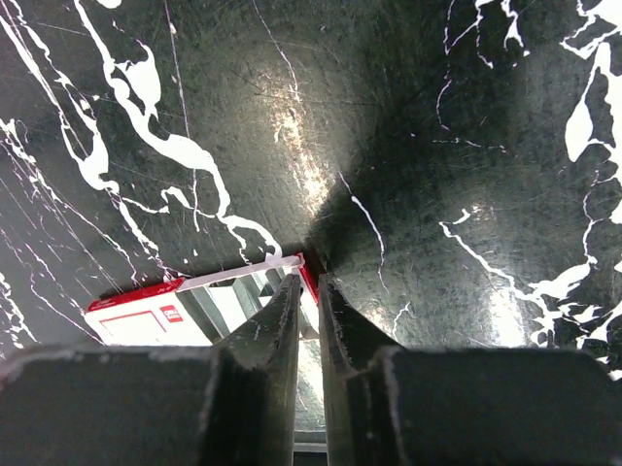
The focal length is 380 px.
> Depth to the spot at pixel 351,190, please.
A. 4.1cm
B. 2.2cm
C. 13.4cm
D. 7.4cm
C
> Which is nearer to the camera, would you say: the spot at pixel 543,54 or the spot at pixel 59,244?
A. the spot at pixel 543,54
B. the spot at pixel 59,244
A
> From where this photo was taken, how far away is the spot at pixel 253,81?
A. 6.1cm
B. 17.3cm
C. 8.6cm
D. 12.2cm
D
> What distance is the spot at pixel 482,152 from the camera at?
A. 23.5cm
B. 11.6cm
B
> Judging from the image, how far is the spot at pixel 543,54 from the spot at pixel 59,244?
A. 21.7cm
B. 35.9cm
A
> What is the depth value of the spot at pixel 501,298?
A. 7.9cm
B. 4.4cm
C. 14.1cm
C
> I want to know how far the spot at pixel 147,43 is from the camera.
A. 12.4cm
B. 26.5cm
A
